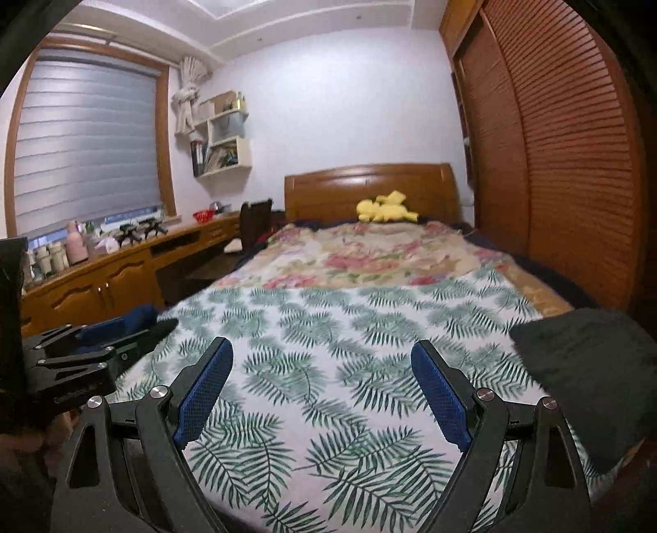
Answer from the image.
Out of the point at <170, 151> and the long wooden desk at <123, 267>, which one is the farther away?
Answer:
My answer is the point at <170, 151>.
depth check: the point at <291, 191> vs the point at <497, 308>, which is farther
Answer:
The point at <291, 191> is the farther one.
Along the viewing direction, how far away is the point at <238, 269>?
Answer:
About 1.34 m from the camera.
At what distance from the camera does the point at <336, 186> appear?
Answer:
Around 2.09 m.
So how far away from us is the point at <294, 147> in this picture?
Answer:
I'd estimate 2.14 m.
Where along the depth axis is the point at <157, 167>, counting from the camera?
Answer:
Maybe 1.75 m.
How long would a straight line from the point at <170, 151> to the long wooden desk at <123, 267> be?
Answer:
Just about 1.33 m.
